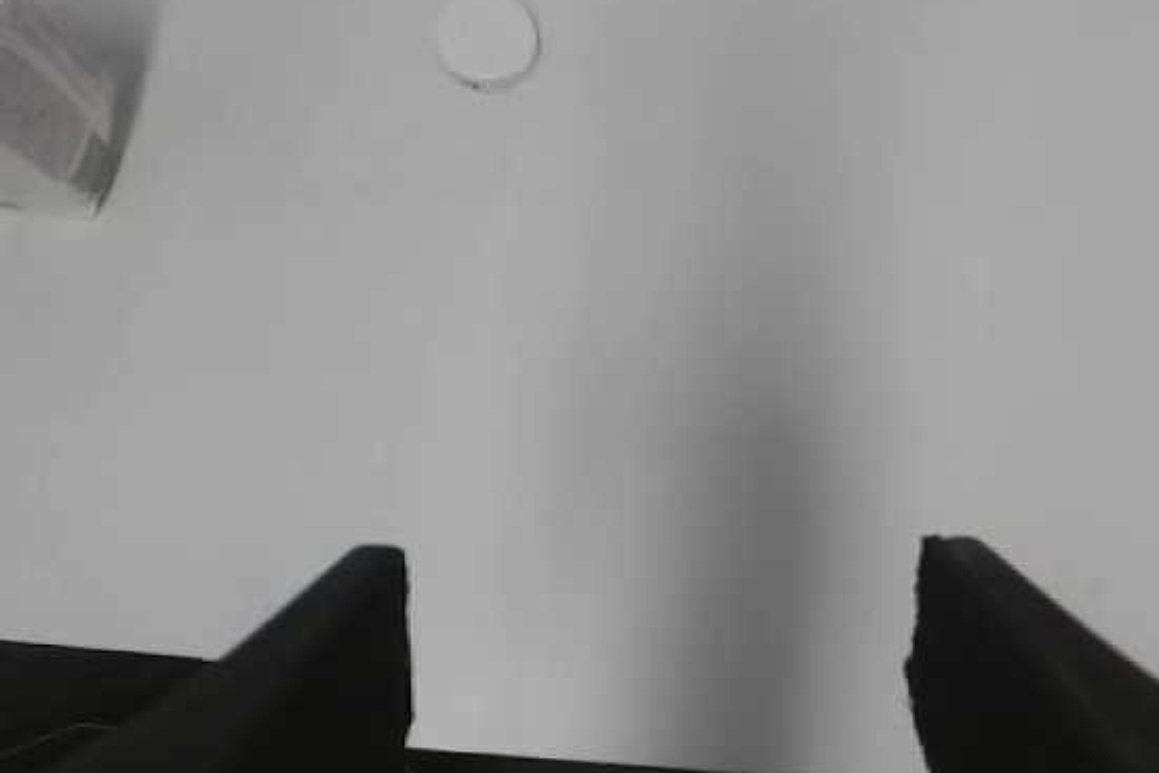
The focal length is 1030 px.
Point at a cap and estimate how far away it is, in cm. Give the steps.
Position in the image: (487, 36)
Opposite edges: (437, 41), (540, 41)
Apparent size = 540 - 437 = 103 px
Actual size: about 4.0 cm
Depth = focal length * actual size / apparent size = 1030 * 4.0 / 103 = 40.0 cm
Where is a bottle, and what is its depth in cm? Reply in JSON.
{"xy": [47, 114], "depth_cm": 33.6}
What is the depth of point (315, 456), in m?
0.375
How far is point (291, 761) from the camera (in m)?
0.086
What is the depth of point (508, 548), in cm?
37.4
